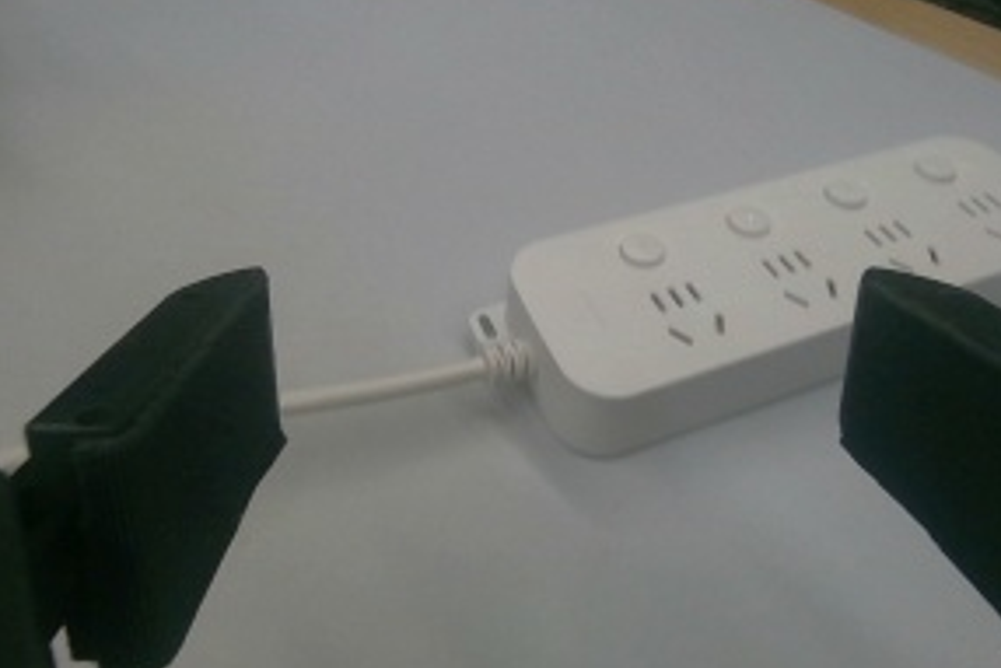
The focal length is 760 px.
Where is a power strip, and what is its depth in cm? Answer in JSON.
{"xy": [680, 306], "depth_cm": 23.3}
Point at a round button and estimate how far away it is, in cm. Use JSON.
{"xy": [750, 225], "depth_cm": 25.9}
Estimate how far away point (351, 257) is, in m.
0.293
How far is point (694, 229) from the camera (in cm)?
25.9
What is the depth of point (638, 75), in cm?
38.8
